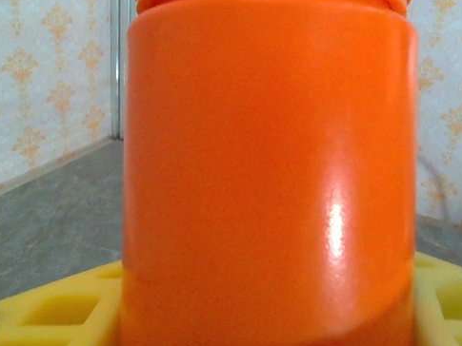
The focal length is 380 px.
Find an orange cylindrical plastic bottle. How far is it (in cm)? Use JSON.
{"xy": [270, 144], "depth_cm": 5.1}
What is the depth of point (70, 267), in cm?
40.5
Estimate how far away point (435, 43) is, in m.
0.572
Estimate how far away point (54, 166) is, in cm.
61.9
